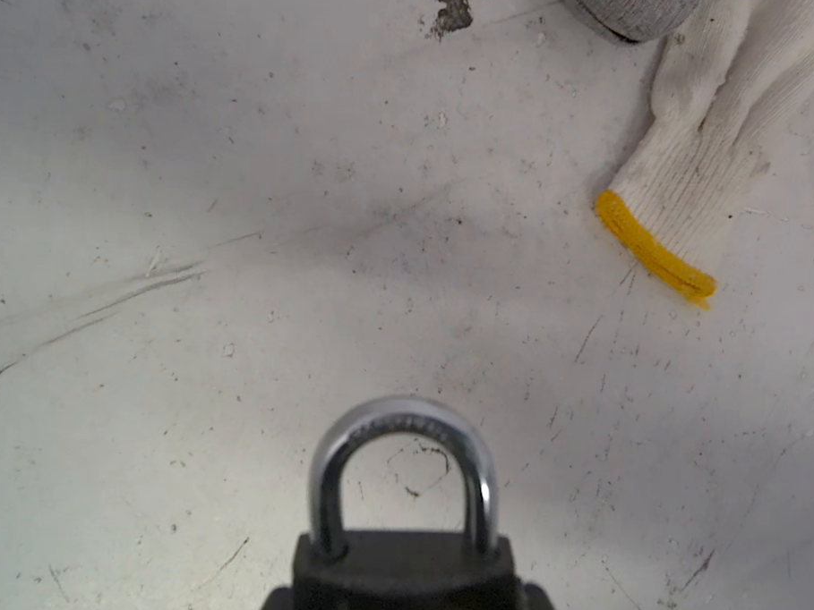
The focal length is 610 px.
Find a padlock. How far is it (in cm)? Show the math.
Location: (408, 600)
Edges: (294, 573), (516, 578)
Apparent size = sqrt((516 - 294)**2 + (578 - 573)**2) = 222 px
Real size ~ 3.1 cm
Depth = focal length * real size / apparent size = 610 * 3.1 / 222 = 8.5 cm
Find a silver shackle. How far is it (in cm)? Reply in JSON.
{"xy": [379, 418], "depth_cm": 8.3}
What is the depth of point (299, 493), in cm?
21.9
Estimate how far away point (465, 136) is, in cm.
23.4
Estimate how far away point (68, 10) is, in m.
0.192
